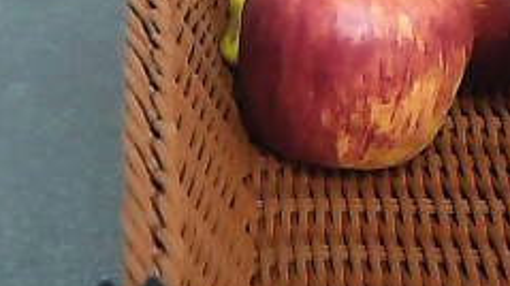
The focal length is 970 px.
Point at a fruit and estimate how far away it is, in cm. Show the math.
Pixel: (355, 58)
Edges: (243, 31), (467, 63)
Size in the image = sqrt((467 - 243)^2 + (63 - 31)^2) = 226 px
Physical size: about 6.7 cm
Depth = focal length * physical size / size in the image = 970 * 6.7 / 226 = 28.8 cm
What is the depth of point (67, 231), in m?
0.307
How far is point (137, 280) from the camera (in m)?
0.200
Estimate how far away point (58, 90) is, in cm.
37.5
